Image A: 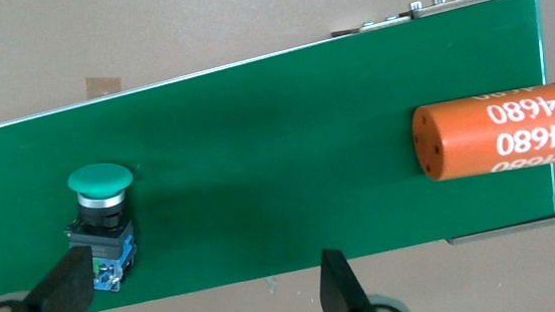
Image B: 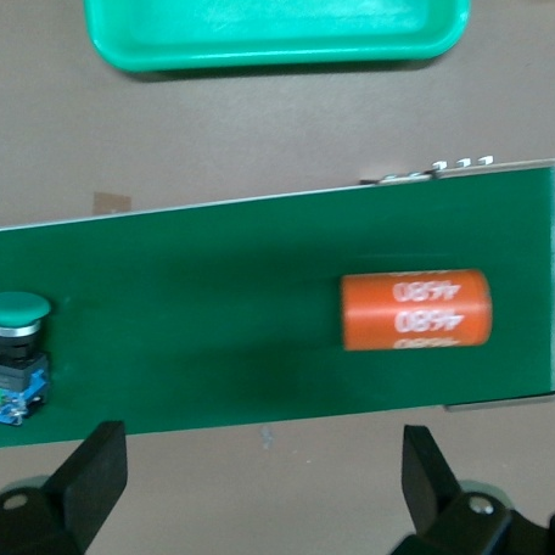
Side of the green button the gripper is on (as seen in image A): right
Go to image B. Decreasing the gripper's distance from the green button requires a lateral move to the left.
